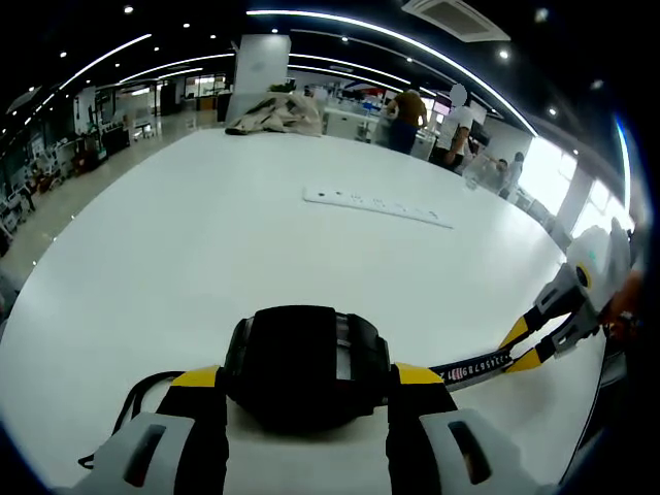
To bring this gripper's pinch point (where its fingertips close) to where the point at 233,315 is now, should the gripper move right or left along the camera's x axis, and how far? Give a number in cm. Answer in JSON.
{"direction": "left", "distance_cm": 7.4}

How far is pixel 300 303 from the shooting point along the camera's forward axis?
0.19m

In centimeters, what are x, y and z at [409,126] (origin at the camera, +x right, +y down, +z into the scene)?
(118.5, -172.9, 222.5)

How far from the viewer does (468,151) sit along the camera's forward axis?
2.18 metres

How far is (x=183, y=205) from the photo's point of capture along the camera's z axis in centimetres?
27.5

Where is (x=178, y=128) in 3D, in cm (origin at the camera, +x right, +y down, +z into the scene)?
(-312.6, -301.5, 353.8)

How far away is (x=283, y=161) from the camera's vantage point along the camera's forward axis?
45.9 centimetres

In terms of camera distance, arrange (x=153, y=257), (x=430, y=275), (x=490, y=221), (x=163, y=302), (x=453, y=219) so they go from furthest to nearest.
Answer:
1. (x=490, y=221)
2. (x=453, y=219)
3. (x=430, y=275)
4. (x=153, y=257)
5. (x=163, y=302)

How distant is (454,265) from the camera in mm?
282

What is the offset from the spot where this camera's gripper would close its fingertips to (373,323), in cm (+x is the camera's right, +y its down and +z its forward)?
(4.8, -0.2, 7.4)

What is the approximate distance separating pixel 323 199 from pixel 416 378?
1.000 feet

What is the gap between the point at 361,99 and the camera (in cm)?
436.3

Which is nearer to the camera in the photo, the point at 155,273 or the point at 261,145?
the point at 155,273

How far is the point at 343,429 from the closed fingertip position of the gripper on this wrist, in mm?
59

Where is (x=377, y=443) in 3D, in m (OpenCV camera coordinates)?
(0.043, 0.129, 0.111)

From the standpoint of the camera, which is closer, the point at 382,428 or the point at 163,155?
the point at 382,428

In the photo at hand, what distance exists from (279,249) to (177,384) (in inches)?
7.17

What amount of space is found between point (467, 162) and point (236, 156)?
10.218 feet

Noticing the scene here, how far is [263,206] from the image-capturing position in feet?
0.98

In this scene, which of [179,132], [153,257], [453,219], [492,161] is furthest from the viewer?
[179,132]

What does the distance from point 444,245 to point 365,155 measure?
456 millimetres

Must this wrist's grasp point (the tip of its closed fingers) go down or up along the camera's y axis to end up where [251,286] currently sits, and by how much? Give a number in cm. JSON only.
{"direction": "up", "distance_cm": 3.6}

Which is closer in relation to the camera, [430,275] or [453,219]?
[430,275]

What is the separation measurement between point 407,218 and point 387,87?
6.09m

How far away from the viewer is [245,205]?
0.966ft

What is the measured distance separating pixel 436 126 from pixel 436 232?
3.66 metres

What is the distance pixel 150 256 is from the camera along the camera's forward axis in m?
0.20
